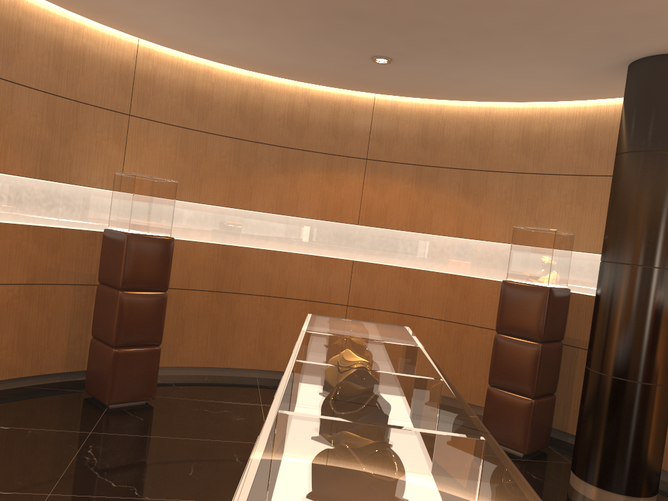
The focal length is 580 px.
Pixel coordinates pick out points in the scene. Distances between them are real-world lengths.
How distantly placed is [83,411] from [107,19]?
3.35m

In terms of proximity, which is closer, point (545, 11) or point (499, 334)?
point (545, 11)

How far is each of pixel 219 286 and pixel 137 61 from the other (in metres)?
2.41

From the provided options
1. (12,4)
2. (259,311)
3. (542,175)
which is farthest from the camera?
(259,311)

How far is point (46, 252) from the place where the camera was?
5.15m

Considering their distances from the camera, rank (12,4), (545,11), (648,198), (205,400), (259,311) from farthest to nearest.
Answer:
(259,311)
(205,400)
(12,4)
(648,198)
(545,11)

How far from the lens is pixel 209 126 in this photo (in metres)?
6.08

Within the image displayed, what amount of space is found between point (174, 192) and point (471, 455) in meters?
4.24

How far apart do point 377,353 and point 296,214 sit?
4134mm

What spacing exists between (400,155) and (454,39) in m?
2.11

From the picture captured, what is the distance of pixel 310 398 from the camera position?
1.67 metres

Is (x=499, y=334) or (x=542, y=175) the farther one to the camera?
(x=542, y=175)

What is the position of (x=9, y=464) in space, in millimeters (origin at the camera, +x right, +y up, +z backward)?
(-2048, -1352, -3650)

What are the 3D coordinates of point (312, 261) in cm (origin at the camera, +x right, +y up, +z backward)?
(-24, -12, -651)

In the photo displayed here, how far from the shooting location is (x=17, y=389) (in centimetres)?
507

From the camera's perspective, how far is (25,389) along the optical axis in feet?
16.8

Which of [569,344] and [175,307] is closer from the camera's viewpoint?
[569,344]

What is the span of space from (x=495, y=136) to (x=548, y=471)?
3.35 metres

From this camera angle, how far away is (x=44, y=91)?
496cm

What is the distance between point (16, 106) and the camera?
4.76 metres

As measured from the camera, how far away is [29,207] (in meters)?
4.97

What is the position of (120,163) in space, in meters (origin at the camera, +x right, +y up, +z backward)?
(-2.06, 0.84, -5.58)

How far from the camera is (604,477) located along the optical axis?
167 inches
